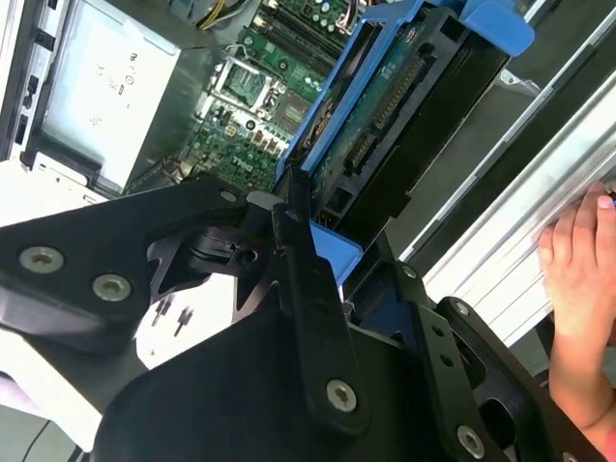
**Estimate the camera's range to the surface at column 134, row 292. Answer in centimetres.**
6.8 cm

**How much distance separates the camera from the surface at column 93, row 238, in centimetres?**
7.4 cm

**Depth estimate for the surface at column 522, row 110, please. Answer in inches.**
10.9 in

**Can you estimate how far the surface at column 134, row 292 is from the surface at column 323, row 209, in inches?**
2.9 in

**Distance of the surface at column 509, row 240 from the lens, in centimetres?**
50.2 cm

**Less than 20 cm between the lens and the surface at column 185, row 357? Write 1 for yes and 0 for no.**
1

